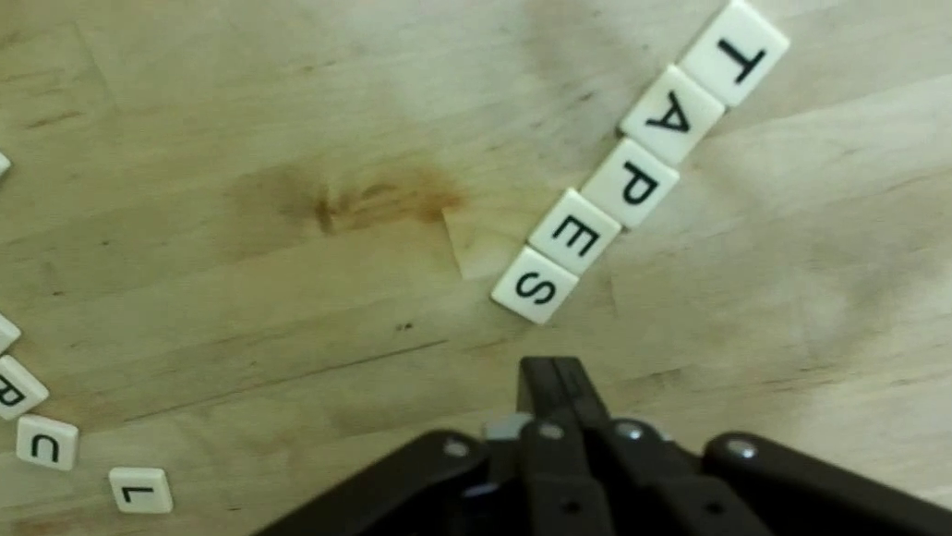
Prompt: In the real world, how wide is the tile at pixel (675, 114) (centimetres)? Digits only.
Response: 1.9

Prompt: Please report the distance between the lens and the tile at pixel (675, 114). In centimetres, please. Digits only.
Response: 17.0

